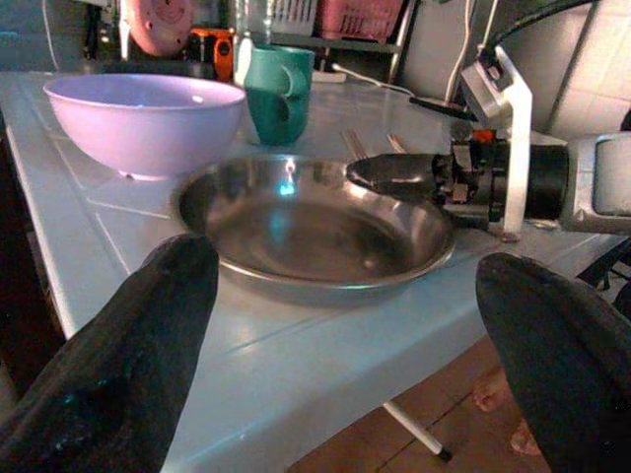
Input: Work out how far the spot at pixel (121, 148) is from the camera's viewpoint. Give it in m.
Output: 0.269 meters
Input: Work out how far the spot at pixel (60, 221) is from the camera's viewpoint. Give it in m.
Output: 0.246 meters
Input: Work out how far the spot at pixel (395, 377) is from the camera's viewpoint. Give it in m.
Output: 0.183 meters
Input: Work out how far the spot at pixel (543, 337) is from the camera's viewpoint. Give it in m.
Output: 0.074 meters
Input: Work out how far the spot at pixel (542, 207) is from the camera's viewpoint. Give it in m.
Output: 0.236 meters
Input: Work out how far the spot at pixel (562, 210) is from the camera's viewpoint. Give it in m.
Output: 0.233 meters
